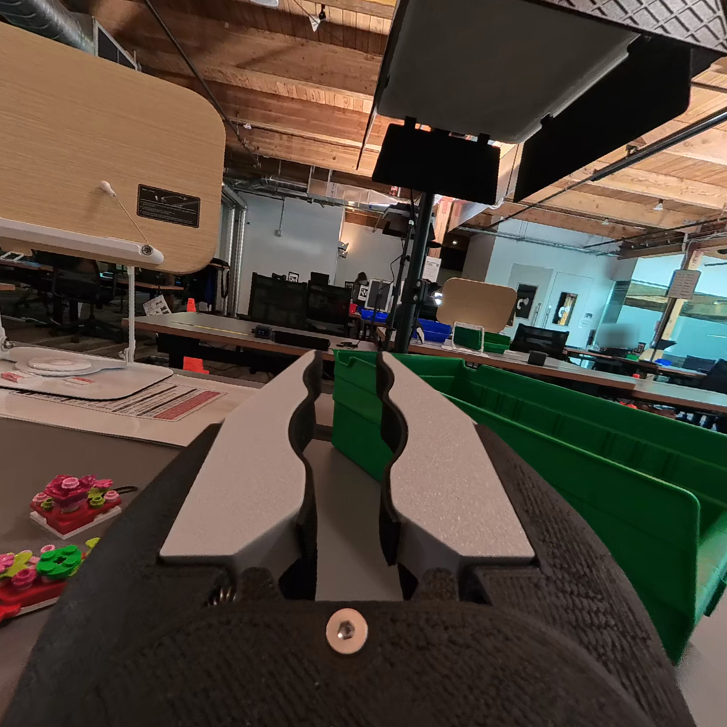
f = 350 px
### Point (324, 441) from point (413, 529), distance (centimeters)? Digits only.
32.4

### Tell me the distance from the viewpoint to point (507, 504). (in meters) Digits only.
0.072

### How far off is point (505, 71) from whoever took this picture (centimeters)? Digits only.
37.1

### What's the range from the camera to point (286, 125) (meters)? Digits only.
5.202

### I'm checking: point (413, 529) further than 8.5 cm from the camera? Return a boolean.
False

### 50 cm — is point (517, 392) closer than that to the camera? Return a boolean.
True

